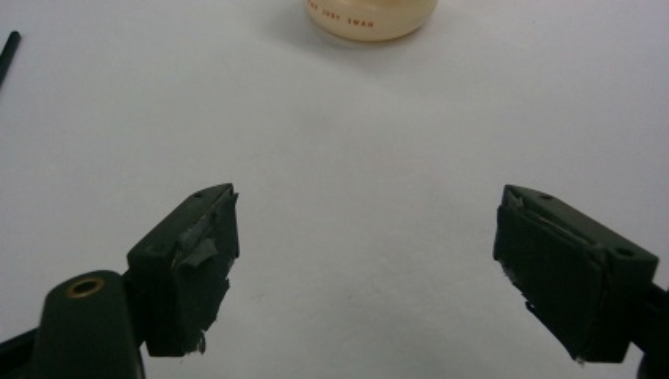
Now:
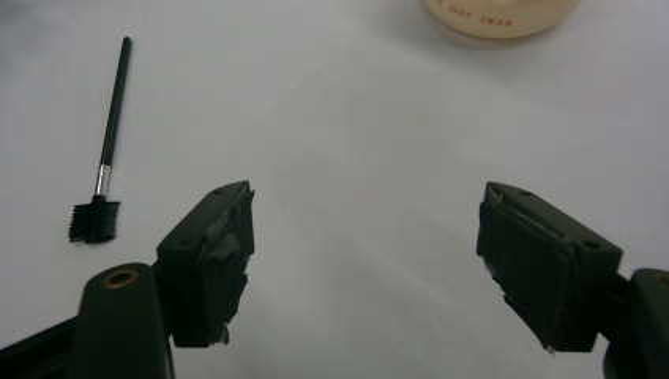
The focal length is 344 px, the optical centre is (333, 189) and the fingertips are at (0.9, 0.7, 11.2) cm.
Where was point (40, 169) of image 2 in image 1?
out of view
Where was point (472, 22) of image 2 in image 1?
[344, 25]
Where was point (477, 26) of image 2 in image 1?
[351, 28]
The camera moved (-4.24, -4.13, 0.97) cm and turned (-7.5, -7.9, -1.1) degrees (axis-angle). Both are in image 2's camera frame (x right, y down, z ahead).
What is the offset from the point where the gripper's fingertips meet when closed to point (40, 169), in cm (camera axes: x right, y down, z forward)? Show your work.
Same point in image 1: out of view, so can't triangulate
Estimated depth ≈ 22.3 cm
Right of the camera ≈ -19.2 cm
Down from the camera ≈ -1.3 cm
Offset = (right, down, depth) − fingertips = (-19.2, -1.3, 22.3) − (0.9, 0.7, 11.2) = (-20.1, -2.0, 11.1) cm
Would closing now pinch that exact spot? no
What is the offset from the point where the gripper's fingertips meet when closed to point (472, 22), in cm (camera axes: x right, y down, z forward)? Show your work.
Same point in image 1: (344, 25)
Lens distortion: small
Corrected for the turn = (344, 25) rotated by (7.5, 7.9, 1.1) degrees = (399, -37)
Parallax in x = 399 − 472 = -73 px
Pixels from centre = 399 − 333 = 66 px
Depth = (focal length × move right − pixels from centre × move ahead) ÷ parallax = (344 × (-4.24) − 66 × 0.97) ÷ (-73) = (-1458.56 − 64.02) ÷ (-73) = -1522.58 ÷ (-73) = 20.9 cm
Right of the camera = (x − centre x) × depth ÷ focal length = (472 − 333) × 20.9 ÷ 344 = 8.4 cm
Down from the camera = (y − centre y) × depth ÷ focal length = (22 − 189) × 20.9 ÷ 344 = -10.1 cm
Offset = (right, down, depth) − fingertips = (8.4, -10.1, 20.9) − (0.9, 0.7, 11.2) = (7.5, -10.8, 9.7) cm
Would closing now pinch that exact spot? no
